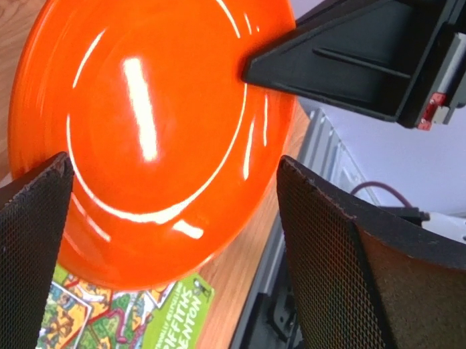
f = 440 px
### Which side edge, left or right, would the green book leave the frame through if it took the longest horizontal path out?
Right

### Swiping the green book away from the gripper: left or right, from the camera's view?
Left

